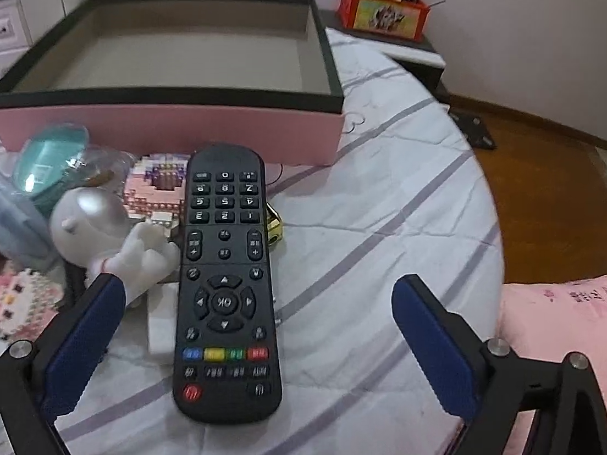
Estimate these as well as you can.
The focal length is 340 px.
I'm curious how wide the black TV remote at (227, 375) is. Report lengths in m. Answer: About 0.042 m, judging by the image.
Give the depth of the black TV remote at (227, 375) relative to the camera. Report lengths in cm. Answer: Maybe 12.2 cm.
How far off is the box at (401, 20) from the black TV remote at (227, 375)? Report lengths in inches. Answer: approx 52.7 in
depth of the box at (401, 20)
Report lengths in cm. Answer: Approximately 110.5 cm.
